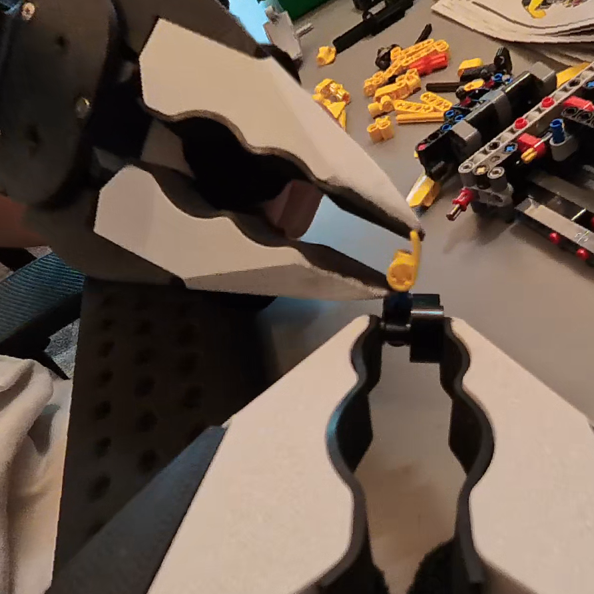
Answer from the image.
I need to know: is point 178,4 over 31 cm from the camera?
No.
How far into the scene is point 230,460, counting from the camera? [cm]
Estimated at 8.9 cm.
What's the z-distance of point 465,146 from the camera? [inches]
Maybe 10.1 in.
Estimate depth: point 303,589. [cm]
Estimated at 6.4 cm.
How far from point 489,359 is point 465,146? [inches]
Around 7.0 in.
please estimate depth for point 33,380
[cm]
I'd say 35.8 cm.
